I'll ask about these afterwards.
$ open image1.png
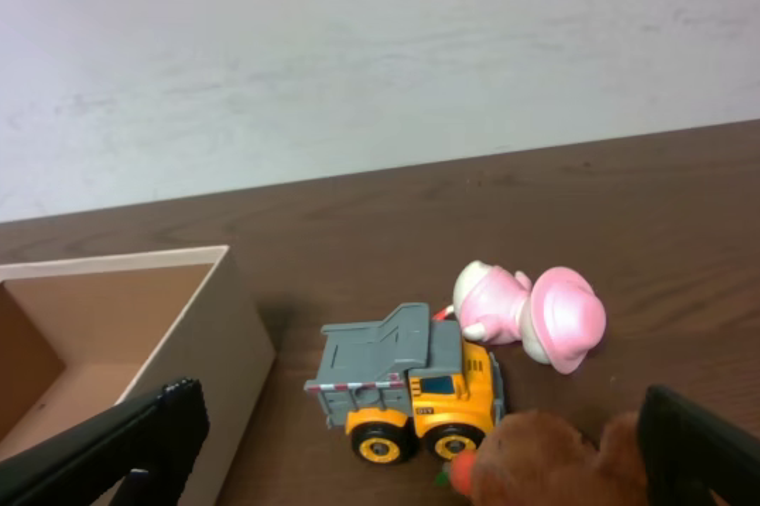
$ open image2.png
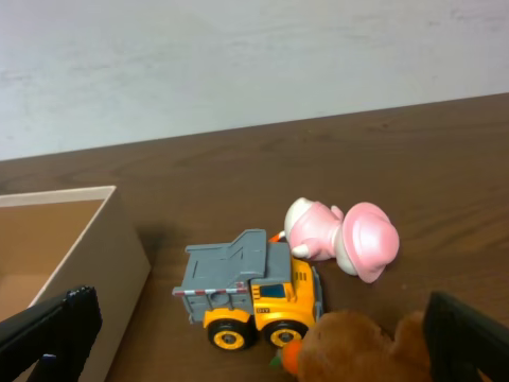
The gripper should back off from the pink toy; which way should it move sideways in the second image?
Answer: left
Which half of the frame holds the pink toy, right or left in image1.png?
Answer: right
